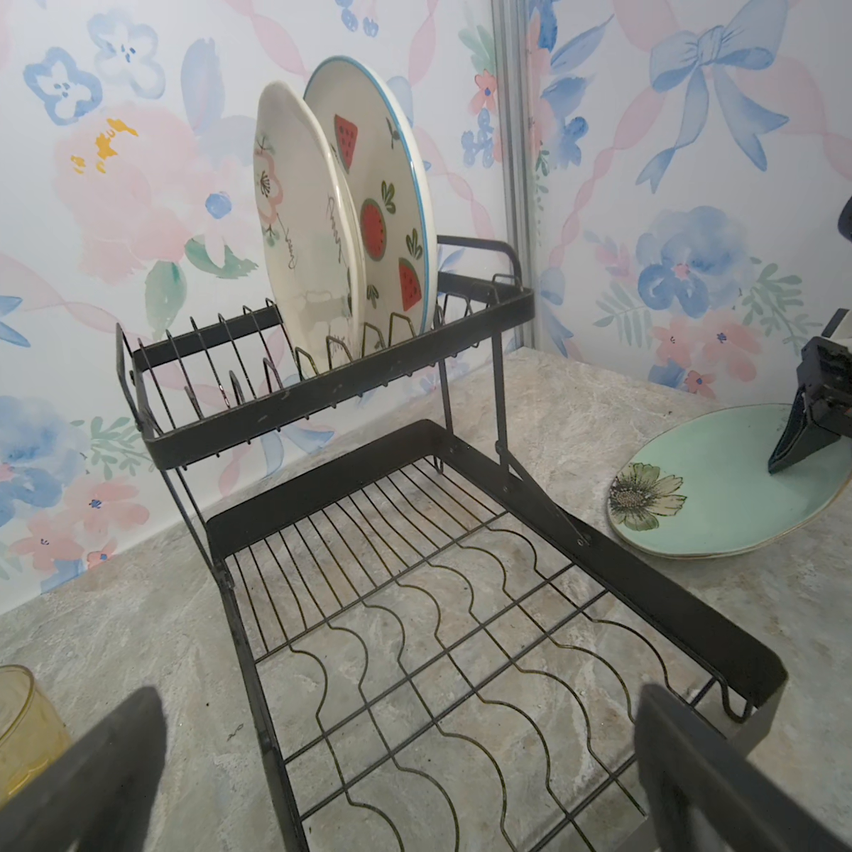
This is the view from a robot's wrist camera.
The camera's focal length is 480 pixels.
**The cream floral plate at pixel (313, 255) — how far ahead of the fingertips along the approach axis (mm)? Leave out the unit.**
328

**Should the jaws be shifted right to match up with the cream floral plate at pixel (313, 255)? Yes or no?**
No

